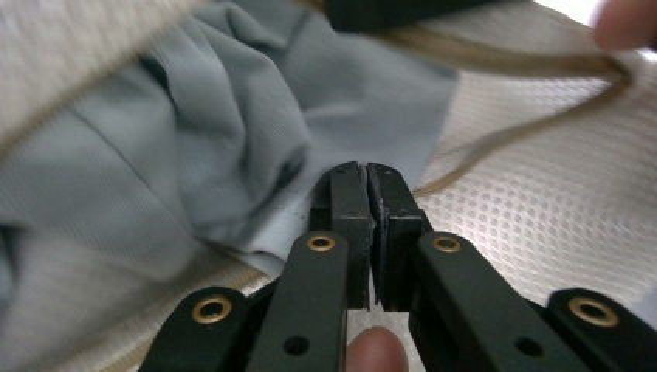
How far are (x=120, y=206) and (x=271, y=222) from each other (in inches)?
1.56

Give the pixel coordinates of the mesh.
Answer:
(543, 210)

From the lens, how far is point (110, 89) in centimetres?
9.9

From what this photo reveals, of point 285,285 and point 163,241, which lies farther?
point 163,241

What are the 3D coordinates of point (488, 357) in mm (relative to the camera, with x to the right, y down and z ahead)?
(22, 24, 47)

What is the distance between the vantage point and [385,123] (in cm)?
11.5

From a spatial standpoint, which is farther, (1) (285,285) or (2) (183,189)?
(2) (183,189)

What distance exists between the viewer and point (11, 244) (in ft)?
0.282

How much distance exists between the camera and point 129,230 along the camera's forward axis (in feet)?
0.292

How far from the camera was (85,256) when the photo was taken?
89 millimetres

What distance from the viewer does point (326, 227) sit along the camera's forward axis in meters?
0.090

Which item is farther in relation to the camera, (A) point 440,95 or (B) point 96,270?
(A) point 440,95

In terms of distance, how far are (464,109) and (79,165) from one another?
0.535ft

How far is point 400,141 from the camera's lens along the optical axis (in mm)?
120

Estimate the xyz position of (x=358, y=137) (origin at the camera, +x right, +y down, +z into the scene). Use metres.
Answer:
(0.010, -0.016, 0.112)

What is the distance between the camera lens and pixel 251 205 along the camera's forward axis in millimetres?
101

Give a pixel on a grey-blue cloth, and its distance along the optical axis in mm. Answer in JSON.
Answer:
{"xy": [233, 132], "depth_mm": 99}

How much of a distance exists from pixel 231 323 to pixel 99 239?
55mm
